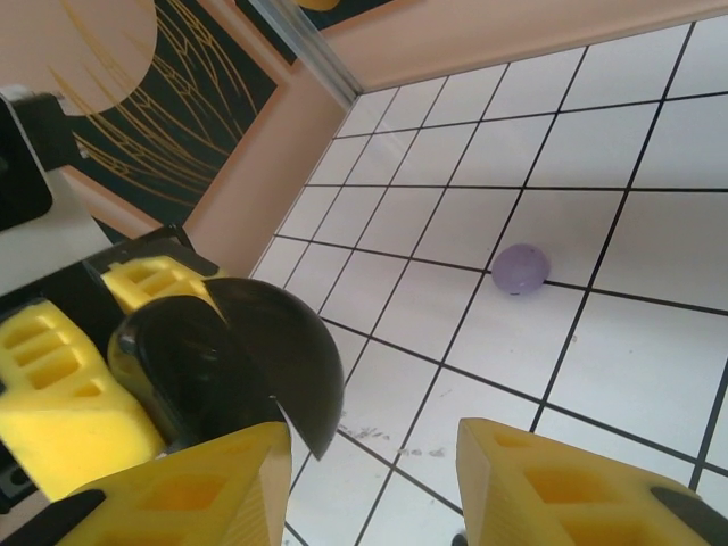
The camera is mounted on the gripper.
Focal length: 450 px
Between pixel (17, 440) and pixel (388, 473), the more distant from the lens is pixel (388, 473).
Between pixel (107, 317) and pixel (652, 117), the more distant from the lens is pixel (652, 117).
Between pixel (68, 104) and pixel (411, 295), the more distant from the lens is pixel (68, 104).
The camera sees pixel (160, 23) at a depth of 25.3 inches.
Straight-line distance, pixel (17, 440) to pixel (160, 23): 28.1 inches.
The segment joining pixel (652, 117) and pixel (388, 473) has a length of 15.8 inches.
